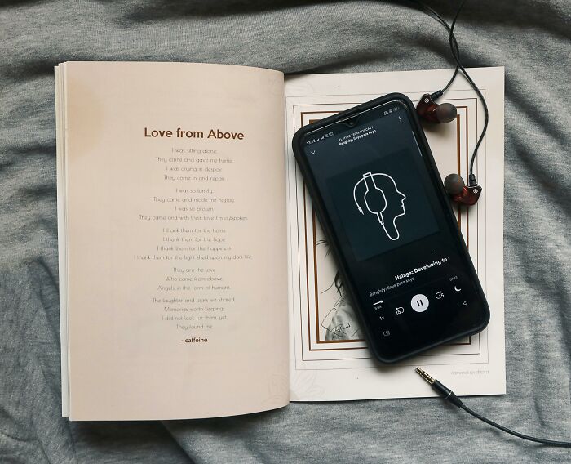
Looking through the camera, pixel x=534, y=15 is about 20in away.
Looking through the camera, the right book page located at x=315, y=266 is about 21in away.
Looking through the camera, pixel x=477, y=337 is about 21in away.
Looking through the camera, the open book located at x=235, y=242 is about 20in away.
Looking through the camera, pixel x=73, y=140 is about 20in away.
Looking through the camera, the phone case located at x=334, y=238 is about 21in away.
